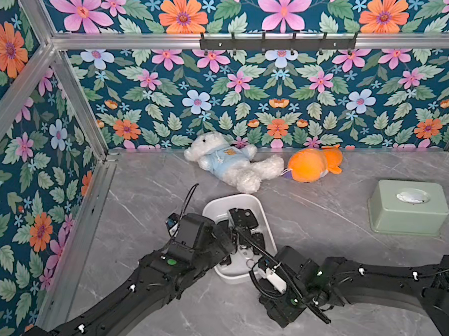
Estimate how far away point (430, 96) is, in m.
1.098
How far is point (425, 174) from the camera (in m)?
1.168
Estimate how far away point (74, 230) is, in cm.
109.2
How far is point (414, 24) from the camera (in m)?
0.927
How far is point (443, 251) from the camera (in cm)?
100.1
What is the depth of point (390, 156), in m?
1.231
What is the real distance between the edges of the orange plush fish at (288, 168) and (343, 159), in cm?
18.3
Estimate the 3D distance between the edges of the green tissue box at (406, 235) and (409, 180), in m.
0.155
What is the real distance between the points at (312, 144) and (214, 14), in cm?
53.3
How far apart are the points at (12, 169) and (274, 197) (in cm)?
68.0
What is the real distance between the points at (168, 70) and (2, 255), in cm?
61.4
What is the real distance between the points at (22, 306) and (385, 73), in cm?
112.2
